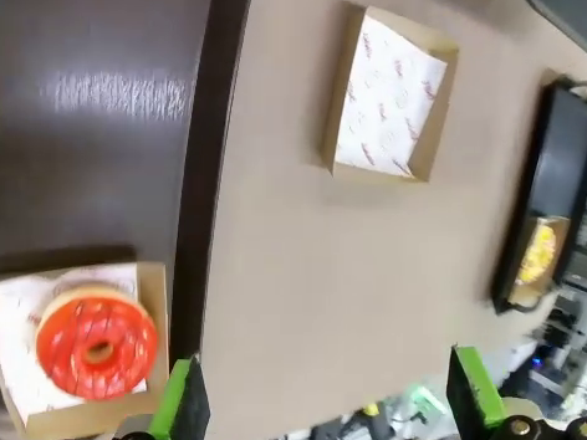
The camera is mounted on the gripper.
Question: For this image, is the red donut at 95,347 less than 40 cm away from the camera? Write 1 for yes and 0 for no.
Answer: 1

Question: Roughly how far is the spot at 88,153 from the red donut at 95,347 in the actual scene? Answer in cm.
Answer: 13.4 cm

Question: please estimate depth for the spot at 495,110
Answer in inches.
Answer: 20.2 in

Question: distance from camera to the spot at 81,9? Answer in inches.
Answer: 9.6 in

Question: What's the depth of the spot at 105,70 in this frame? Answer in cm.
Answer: 26.6 cm

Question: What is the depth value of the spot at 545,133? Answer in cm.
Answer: 55.6 cm

